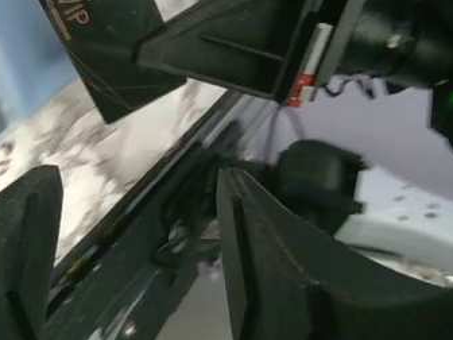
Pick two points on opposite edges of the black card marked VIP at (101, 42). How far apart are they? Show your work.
Real span ≈ 5.5 cm
Edge pixels: (70, 59), (158, 12)
Span in the image = √((158 − 70)² + (59 − 12)²) = 100 px
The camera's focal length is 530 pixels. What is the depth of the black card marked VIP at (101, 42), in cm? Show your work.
Depth = focal length × real span / span in the image = 530 × 5.5 / 100 = 29.1 cm
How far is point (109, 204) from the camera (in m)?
0.400
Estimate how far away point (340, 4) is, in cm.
28.3
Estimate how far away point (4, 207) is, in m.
0.109
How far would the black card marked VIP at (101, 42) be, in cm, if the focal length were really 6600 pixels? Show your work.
Depth = focal length × real span / span in the image = 6600 × 5.5 / 100 = 363.0 cm
